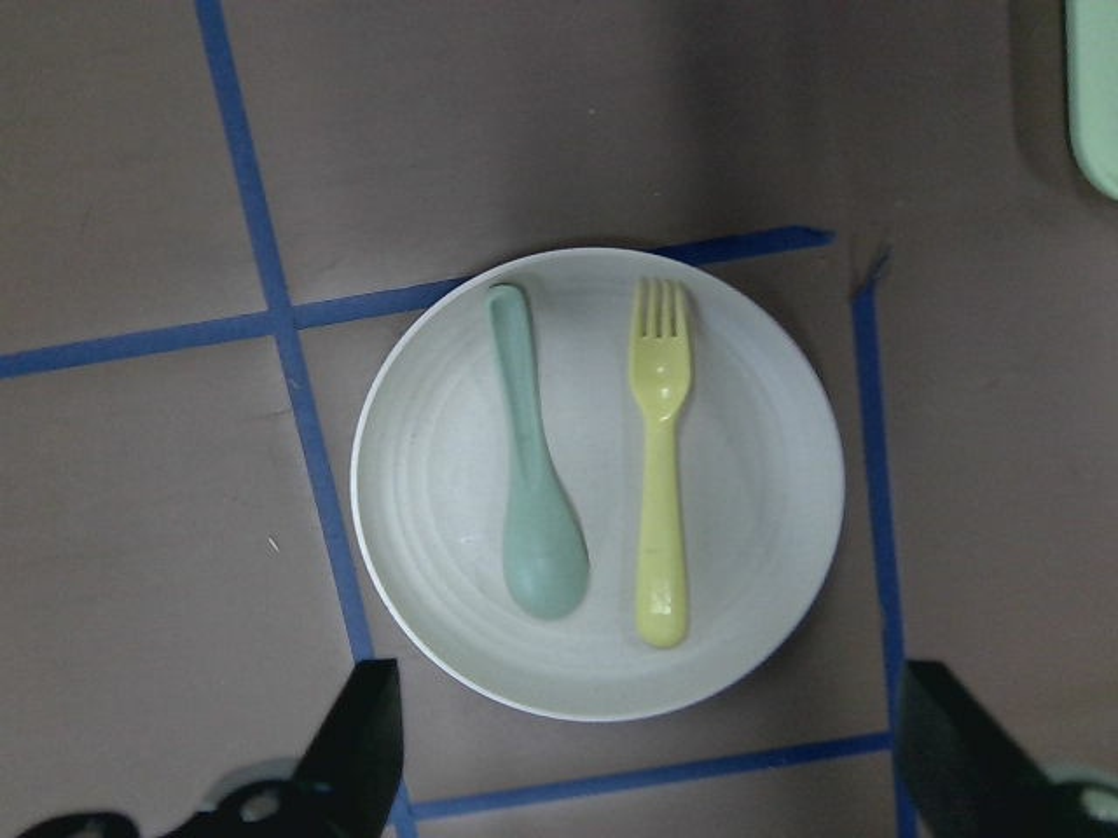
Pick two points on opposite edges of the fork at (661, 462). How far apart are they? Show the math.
Real size ≈ 16.2 cm
Opposite edges: (661, 281), (661, 648)
Size in the image = 648 - 281 = 367 px
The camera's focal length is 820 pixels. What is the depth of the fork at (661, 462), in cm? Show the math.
Depth = focal length × real size / size in the image = 820 × 16.2 / 367 = 36.2 cm
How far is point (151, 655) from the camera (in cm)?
37.9
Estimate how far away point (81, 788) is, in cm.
39.5
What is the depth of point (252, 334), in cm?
34.4
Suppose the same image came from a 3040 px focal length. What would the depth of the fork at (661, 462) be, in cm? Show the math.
Depth = focal length × real size / size in the image = 3040 × 16.2 / 367 = 134.2 cm
